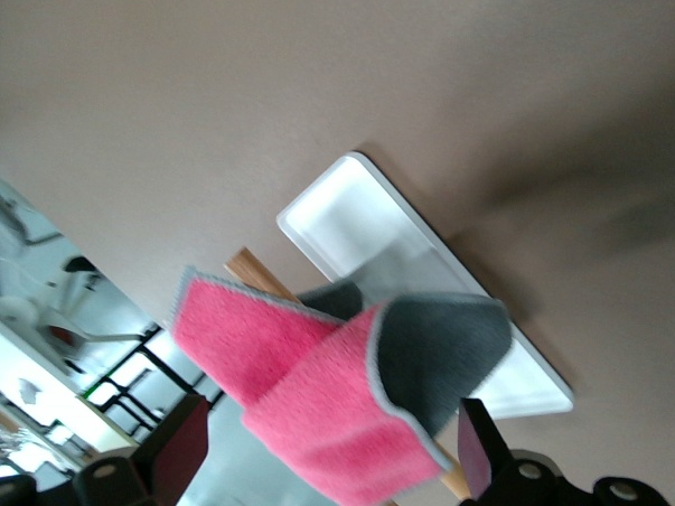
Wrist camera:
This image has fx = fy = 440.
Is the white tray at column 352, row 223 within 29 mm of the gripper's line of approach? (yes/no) no
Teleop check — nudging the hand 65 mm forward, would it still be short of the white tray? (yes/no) yes
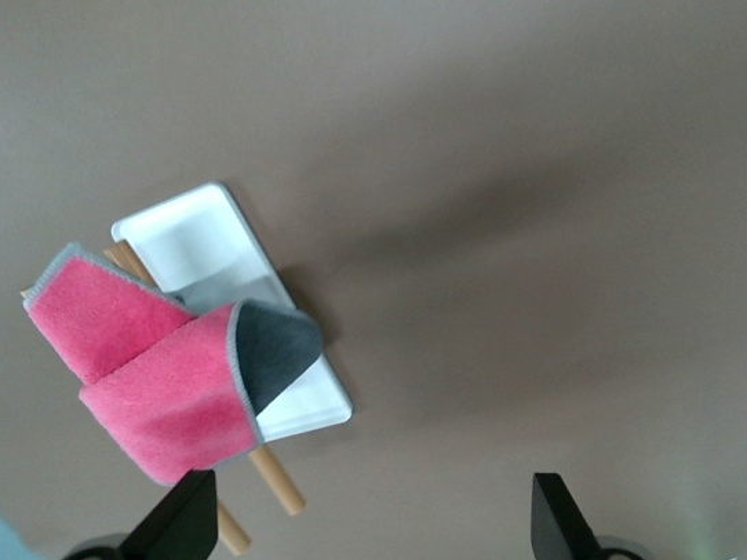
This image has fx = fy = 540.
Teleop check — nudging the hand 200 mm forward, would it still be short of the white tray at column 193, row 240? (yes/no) yes
